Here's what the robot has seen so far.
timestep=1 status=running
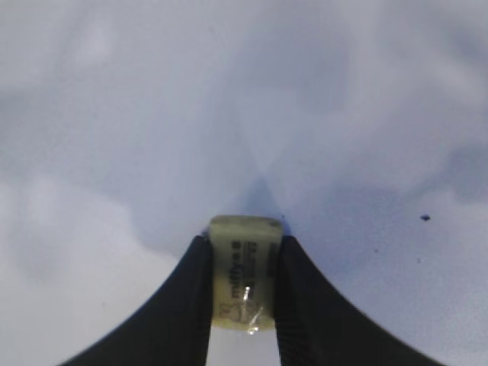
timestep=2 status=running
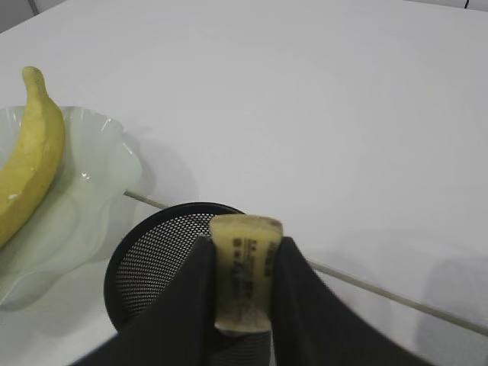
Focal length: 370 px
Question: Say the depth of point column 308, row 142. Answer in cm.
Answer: Seen from the camera, point column 308, row 142 lies at a depth of 39.9 cm.

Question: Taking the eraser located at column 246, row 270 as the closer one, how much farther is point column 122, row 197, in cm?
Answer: Point column 122, row 197 is more remote from the camera than the eraser located at column 246, row 270 by 24.1 cm.

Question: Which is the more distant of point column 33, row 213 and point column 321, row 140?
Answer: Out of point column 33, row 213 and point column 321, row 140, the one further from the camera is point column 321, row 140.

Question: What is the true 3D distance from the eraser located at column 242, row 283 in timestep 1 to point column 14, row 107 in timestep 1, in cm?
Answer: The distance separating the eraser located at column 242, row 283 in timestep 1 and point column 14, row 107 in timestep 1 is roughly 8.2 cm.

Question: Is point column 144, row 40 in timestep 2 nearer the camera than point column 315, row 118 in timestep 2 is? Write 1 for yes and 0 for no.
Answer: 0

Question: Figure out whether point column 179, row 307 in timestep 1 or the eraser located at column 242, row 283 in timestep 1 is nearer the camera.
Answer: When the eraser located at column 242, row 283 in timestep 1 and point column 179, row 307 in timestep 1 are compared by distance to the camera, the closer is point column 179, row 307 in timestep 1.

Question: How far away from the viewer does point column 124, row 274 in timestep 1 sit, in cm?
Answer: The depth of point column 124, row 274 in timestep 1 is 12.3 cm.

